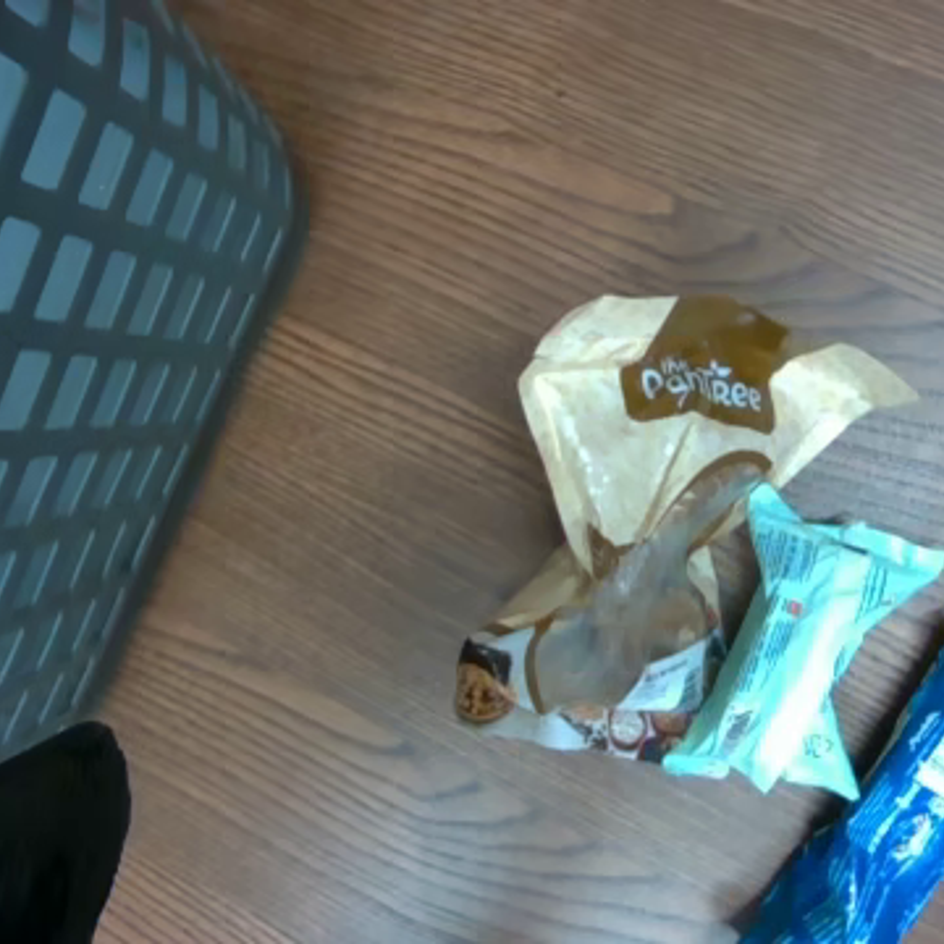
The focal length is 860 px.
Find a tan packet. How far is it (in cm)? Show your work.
Location: (685, 405)
Endpoints: (481, 728), (764, 315)
Size in the image = sqrt((764 - 481)^2 + (728 - 315)^2) = 501 px
Physical size ≈ 18.8 cm
Depth = focal length * physical size / size in the image = 860 * 18.8 / 501 = 32.3 cm
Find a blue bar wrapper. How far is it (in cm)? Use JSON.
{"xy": [866, 869], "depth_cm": 34.0}
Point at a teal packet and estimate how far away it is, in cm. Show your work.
Location: (843, 572)
Endpoints: (752, 780), (848, 524)
Size in the image = sqrt((848 - 752)^2 + (780 - 524)^2) = 273 px
Physical size ≈ 11.1 cm
Depth = focal length * physical size / size in the image = 860 * 11.1 / 273 = 35.0 cm
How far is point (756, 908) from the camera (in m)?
0.386
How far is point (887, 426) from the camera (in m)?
0.371
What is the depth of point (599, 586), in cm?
31.0
